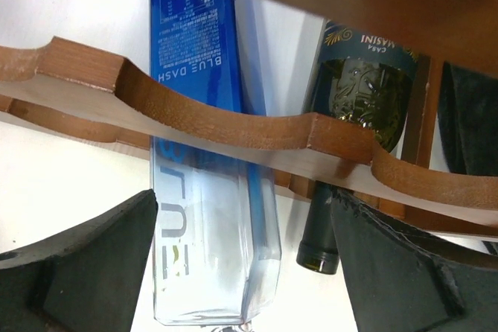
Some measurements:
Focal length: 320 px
**Question:** To grab the blue bottle at x=216, y=238 from the side while staying clear of the labelled green bottle at x=365, y=67, approach from its right or left side, camera's view?
[A] right
[B] left
**Answer:** [B]

**Question:** Suppose the frame were flipped horizontally; would the labelled green bottle at x=365, y=67 then be leftward of the blue bottle at x=216, y=238?
[A] yes
[B] no
**Answer:** [A]

